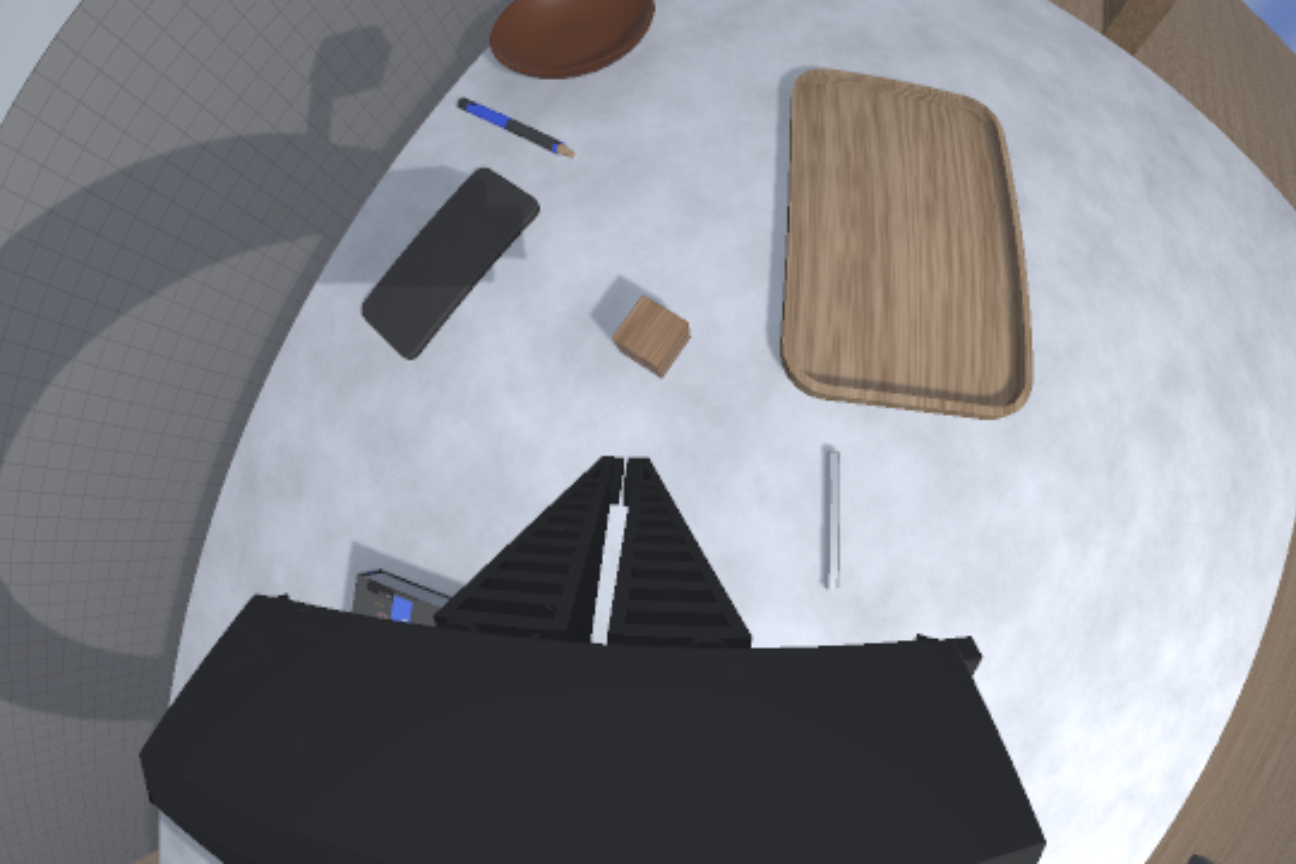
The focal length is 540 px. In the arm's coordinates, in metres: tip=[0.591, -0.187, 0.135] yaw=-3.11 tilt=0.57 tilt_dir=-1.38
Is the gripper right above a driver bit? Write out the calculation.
Driver bit: at (831, 519)
Spot straight below the gripper: (673, 483)
Offset right in the image ~ 0.092 m
Offset up in the image ~ -0.019 m
Image right, in the arm's axes = (cos(yaw), sin(yaw)) = (cos(-3.11), sin(-3.11)) = (-1.000, -0.032)
Image up, in the arm's axes = (-sin(yaw), cos(yaw)) = (0.032, -1.000)
Move = offset right * image right + offset up * image up = 0.092 * (-1.000, -0.032) + (-0.019) * (0.032, -1.000) = (-0.093, 0.016) m
Target = tip + move = (0.591, -0.187) + (-0.093, 0.016) = (0.498, -0.171) m
Length of the move = sqrt((-0.093)**2 + 0.016**2) = 0.094 m
Lined up (within 0.02 m)? 0.094 >= 0.02, so no
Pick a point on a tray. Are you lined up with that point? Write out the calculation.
Tray: at (903, 250)
Spot straight below the gripper: (673, 483)
Offset right in the image ~ 0.147 m
Offset up in the image ~ 0.153 m
Image right, in the arm's axes = (cos(yaw), sin(yaw)) = (cos(-3.11), sin(-3.11)) = (-1.000, -0.032)
Image up, in the arm's axes = (-sin(yaw), cos(yaw)) = (0.032, -1.000)
Move = offset right * image right + offset up * image up = 0.147 * (-1.000, -0.032) + 0.153 * (0.032, -1.000) = (-0.142, -0.158) m
Target = tip + move = (0.591, -0.187) + (-0.142, -0.158) = (0.449, -0.345) m
Length of the move = sqrt((-0.142)**2 + (-0.158)**2) = 0.212 m
Lined up (within 0.02 m)? 0.212 >= 0.02, so no
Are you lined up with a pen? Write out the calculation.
Pen: at (517, 128)
Spot straight below the gripper: (673, 483)
Offset right in the image ~ -0.124 m
Offset up in the image ~ 0.255 m
Image right, in the arm's axes = (cos(yaw), sin(yaw)) = (cos(-3.11), sin(-3.11)) = (-1.000, -0.032)
Image up, in the arm's axes = (-sin(yaw), cos(yaw)) = (0.032, -1.000)
Move = offset right * image right + offset up * image up = -0.124 * (-1.000, -0.032) + 0.255 * (0.032, -1.000) = (0.132, -0.251) m
Target = tip + move = (0.591, -0.187) + (0.132, -0.251) = (0.723, -0.438) m
Length of the move = sqrt(0.132**2 + (-0.251)**2) = 0.284 m
Lined up (within 0.02 m)? 0.284 >= 0.02, so no
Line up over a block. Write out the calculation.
Block: at (651, 337)
Spot straight below the gripper: (673, 483)
Offset right in the image ~ -0.012 m
Offset up in the image ~ 0.079 m
Image right, in the arm's axes = (cos(yaw), sin(yaw)) = (cos(-3.11), sin(-3.11)) = (-1.000, -0.032)
Image up, in the arm's axes = (-sin(yaw), cos(yaw)) = (0.032, -1.000)
Move = offset right * image right + offset up * image up = -0.012 * (-1.000, -0.032) + 0.079 * (0.032, -1.000) = (0.015, -0.079) m
Target = tip + move = (0.591, -0.187) + (0.015, -0.079) = (0.606, -0.266) m
Length of the move = sqrt(0.015**2 + (-0.079)**2) = 0.080 m
Lined up before the move (within 0.02 m)? 0.080 >= 0.02, so no
